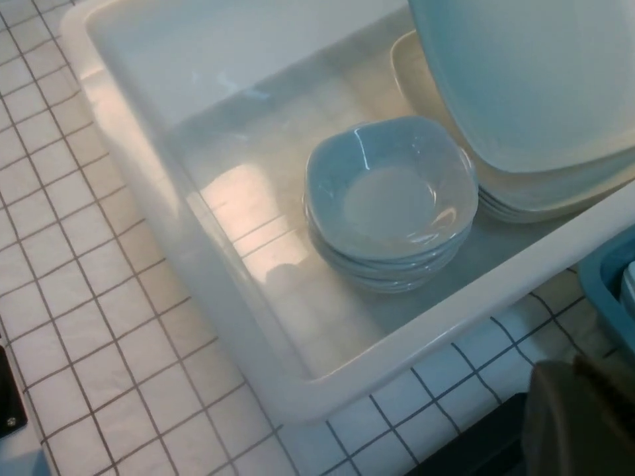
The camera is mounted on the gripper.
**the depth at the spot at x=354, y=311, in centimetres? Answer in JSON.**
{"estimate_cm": 50.0}

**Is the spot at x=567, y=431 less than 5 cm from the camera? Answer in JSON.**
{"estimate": false}

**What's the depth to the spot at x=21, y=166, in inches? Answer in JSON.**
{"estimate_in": 24.9}

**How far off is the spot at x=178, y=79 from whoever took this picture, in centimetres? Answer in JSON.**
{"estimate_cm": 58.6}

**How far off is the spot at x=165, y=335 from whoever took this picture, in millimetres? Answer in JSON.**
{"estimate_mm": 519}

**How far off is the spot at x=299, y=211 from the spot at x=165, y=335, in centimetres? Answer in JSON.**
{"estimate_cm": 16.1}

